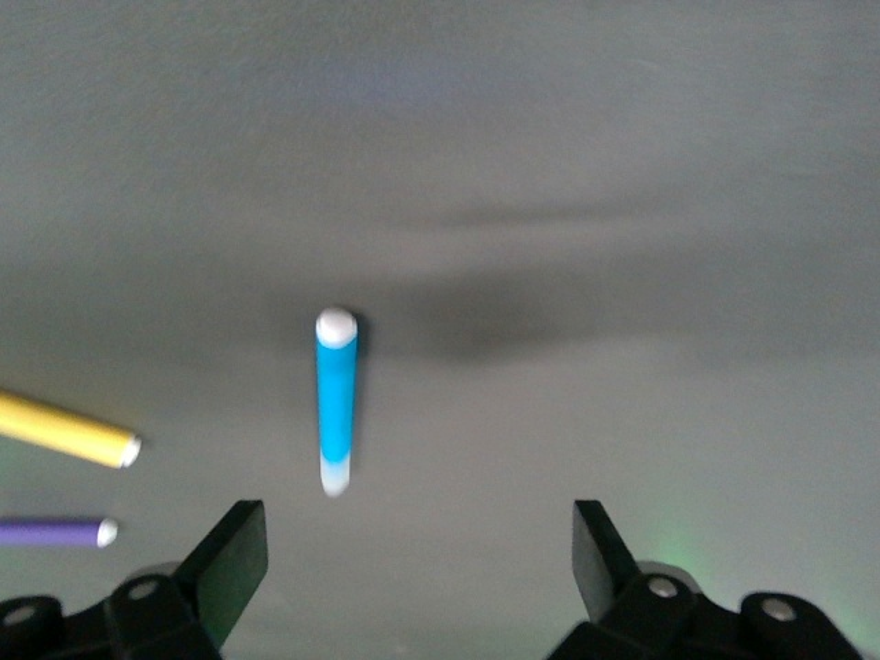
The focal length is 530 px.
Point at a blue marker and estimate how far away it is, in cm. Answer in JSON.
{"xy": [337, 326], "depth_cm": 20.2}
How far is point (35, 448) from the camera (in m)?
0.300
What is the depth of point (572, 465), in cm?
27.2
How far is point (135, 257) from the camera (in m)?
0.189
